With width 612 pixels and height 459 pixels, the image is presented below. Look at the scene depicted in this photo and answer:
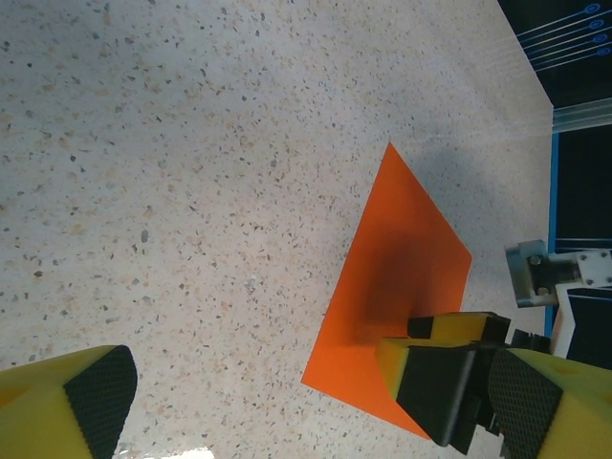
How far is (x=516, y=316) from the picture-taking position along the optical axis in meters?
0.535

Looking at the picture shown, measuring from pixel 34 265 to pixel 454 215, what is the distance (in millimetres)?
363

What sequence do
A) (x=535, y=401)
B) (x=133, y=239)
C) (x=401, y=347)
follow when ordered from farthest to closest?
(x=401, y=347)
(x=133, y=239)
(x=535, y=401)

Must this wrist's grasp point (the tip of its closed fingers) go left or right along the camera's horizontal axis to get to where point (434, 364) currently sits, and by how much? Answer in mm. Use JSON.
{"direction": "right", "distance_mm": 73}

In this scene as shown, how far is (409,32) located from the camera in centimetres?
33.0

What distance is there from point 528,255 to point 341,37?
7.55 inches

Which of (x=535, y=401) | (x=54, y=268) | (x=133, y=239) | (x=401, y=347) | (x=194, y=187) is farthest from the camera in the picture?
(x=401, y=347)

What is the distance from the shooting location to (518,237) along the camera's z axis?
54.9 cm

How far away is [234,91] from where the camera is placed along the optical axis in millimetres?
199

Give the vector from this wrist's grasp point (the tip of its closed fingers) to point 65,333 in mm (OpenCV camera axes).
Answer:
(-94, 6, 49)

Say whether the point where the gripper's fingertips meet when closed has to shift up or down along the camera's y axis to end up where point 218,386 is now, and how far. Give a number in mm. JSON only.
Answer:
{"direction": "down", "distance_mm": 46}

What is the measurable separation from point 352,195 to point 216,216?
0.113m

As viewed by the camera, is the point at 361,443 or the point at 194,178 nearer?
the point at 194,178

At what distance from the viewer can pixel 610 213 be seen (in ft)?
2.238

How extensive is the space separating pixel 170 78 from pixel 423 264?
26.1cm

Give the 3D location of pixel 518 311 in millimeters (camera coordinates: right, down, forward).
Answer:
(313, 121, 543)

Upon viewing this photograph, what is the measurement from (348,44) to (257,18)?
0.273 feet

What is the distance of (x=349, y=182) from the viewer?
0.267m

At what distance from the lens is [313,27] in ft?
0.795

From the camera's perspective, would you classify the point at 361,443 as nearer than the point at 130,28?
No

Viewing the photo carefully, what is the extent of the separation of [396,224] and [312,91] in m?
0.130

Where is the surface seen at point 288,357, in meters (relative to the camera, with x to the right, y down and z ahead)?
(-0.011, 0.077, 0.223)

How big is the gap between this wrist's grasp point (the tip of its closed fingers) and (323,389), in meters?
0.168

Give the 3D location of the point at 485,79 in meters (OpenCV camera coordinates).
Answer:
(0.223, -0.186, 0.459)

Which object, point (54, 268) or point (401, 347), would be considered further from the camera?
point (401, 347)

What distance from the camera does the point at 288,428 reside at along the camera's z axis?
8.74 inches

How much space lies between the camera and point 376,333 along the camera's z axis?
287mm
